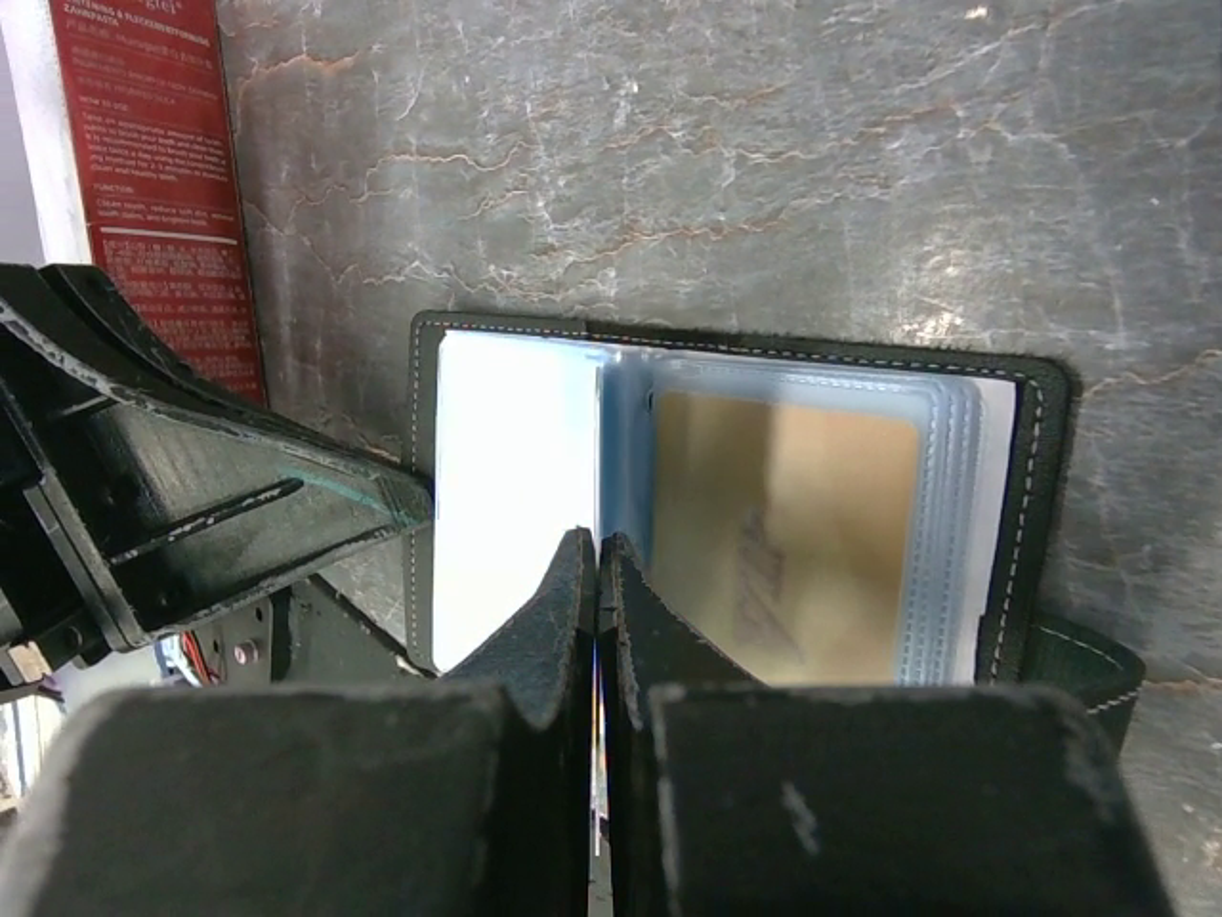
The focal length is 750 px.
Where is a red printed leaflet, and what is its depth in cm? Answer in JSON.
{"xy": [153, 172], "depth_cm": 26.0}
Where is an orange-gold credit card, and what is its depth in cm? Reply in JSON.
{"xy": [791, 535], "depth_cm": 14.4}
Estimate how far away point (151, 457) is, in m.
0.195
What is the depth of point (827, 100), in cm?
13.7
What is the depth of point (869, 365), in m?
0.135
